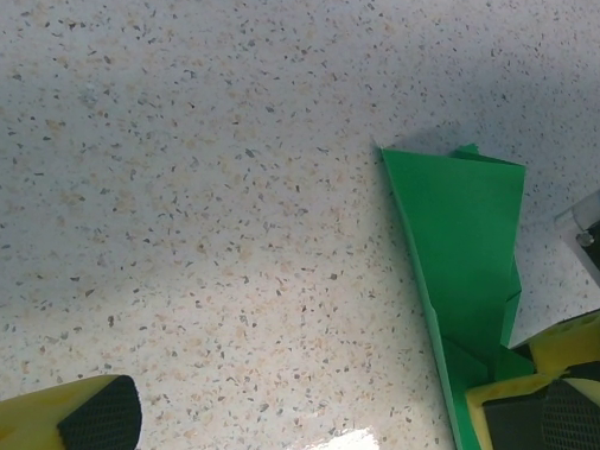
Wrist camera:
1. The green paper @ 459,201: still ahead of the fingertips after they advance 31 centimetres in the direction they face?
No
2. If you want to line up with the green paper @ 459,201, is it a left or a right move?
Right
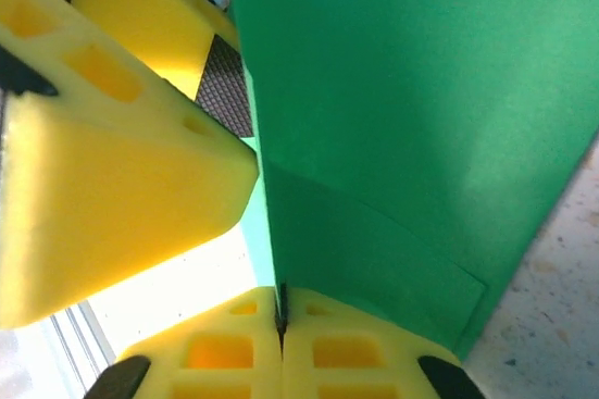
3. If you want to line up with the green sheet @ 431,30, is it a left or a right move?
Right
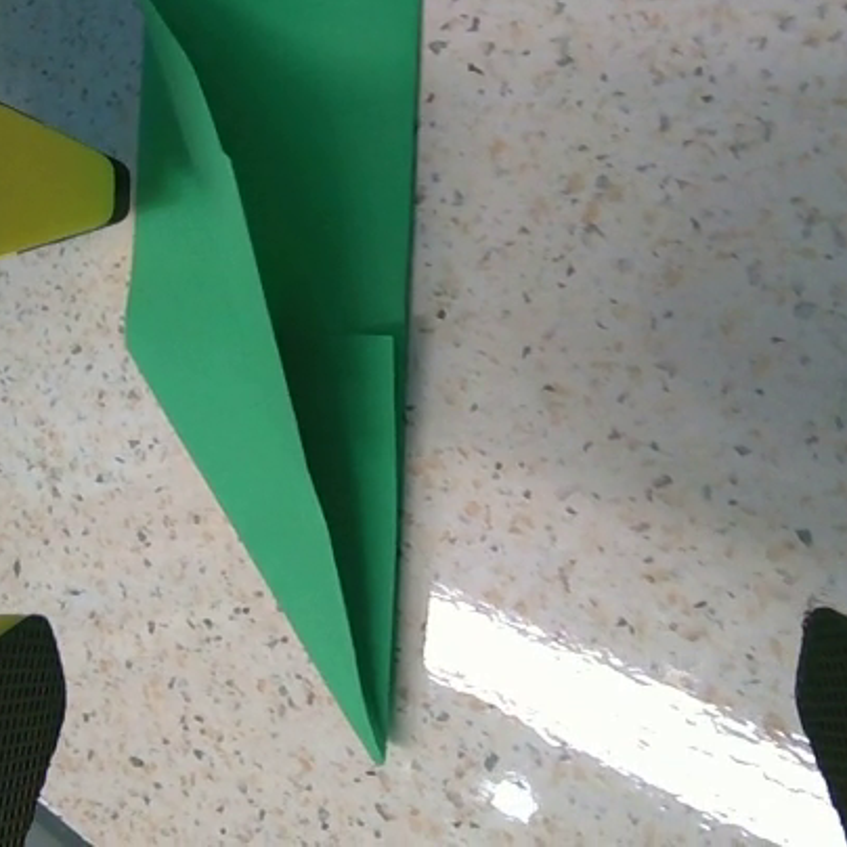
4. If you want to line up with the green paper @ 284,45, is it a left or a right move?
Left
